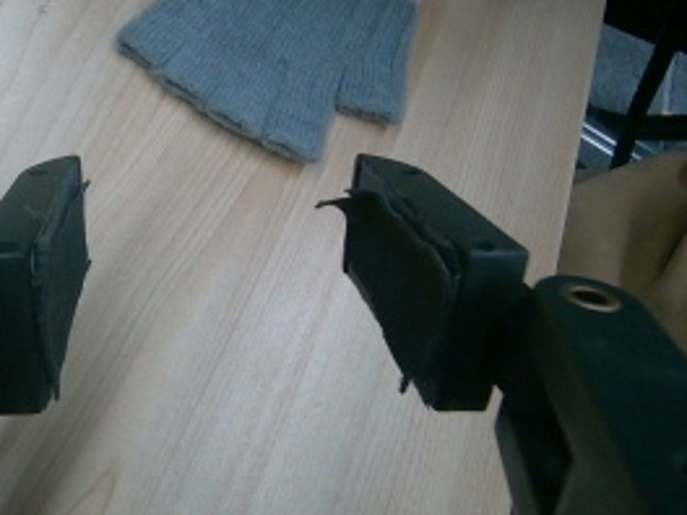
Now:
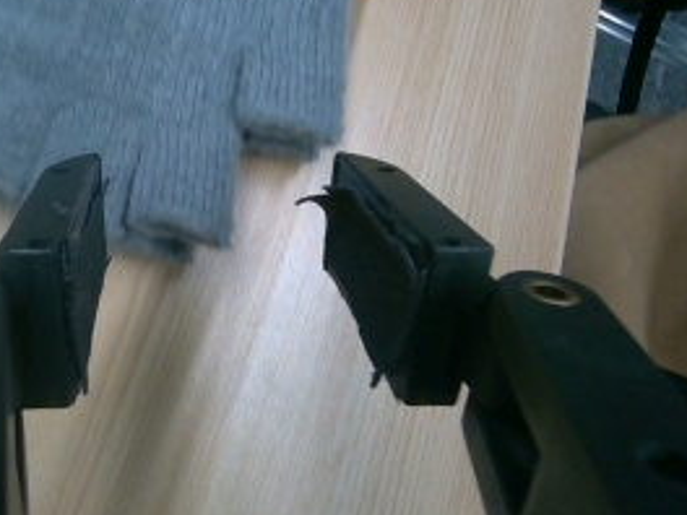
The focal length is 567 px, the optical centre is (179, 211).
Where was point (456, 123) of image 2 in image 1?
[487, 128]
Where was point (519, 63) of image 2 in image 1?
[531, 99]
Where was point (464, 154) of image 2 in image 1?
[491, 148]
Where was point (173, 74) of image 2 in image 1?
[306, 63]
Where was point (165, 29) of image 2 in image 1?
[302, 37]
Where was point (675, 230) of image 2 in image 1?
[638, 231]
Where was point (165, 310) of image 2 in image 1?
[292, 201]
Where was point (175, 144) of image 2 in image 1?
[307, 102]
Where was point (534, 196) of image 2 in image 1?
[538, 182]
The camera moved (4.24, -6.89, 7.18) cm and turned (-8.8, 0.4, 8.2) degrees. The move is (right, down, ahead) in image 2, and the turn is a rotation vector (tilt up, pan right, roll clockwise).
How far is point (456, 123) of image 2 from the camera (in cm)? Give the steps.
Match in image 1: (487, 128)
Lens distortion: small
With the camera's turn undone = (487, 128) rotated by (8.8, -0.4, -8.2) degrees = (473, -8)
Parallax in y = -8 - 123 = -131 px
Pixels from centre = -8 - 211 = -219 px
Depth = (focal length * move down - pixels from centre * move ahead) / parallax = (567 * (-6.89) - (-219) * 7.18) / (-131) = (-3906.63 - (-1572.42)) / (-131) = -2334.21 / (-131) = 17.8 cm
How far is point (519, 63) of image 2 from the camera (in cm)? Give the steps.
Match in image 1: (531, 99)
Lens distortion: small
With the camera's turn undone = (531, 99) rotated by (8.8, -0.4, -8.2) degrees = (516, -46)
Parallax in y = -46 - 63 = -109 px
Pixels from centre = -46 - 211 = -257 px
Depth = (focal length * move down - pixels from centre * move ahead) / parallax = (567 * (-6.89) - (-257) * 7.18) / (-109) = (-3906.63 - (-1845.26)) / (-109) = -2061.37 / (-109) = 18.9 cm
